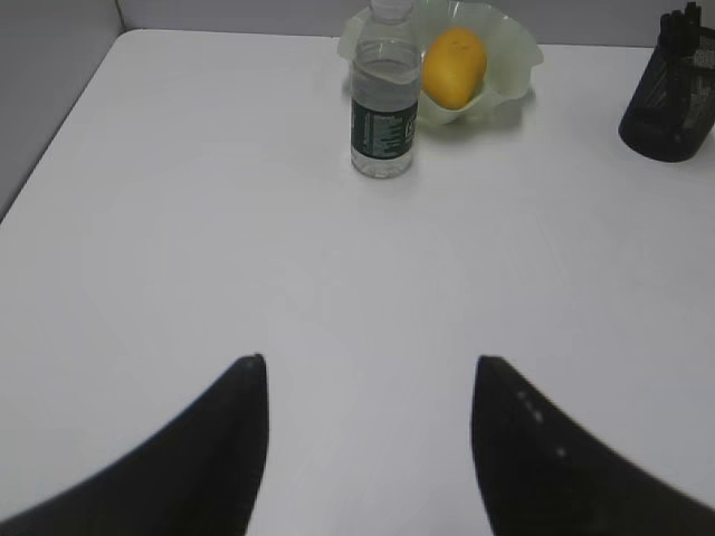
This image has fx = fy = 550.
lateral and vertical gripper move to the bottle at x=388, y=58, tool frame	Right 1.9 centimetres and up 5.7 centimetres.
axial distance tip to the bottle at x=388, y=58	35.3 centimetres.
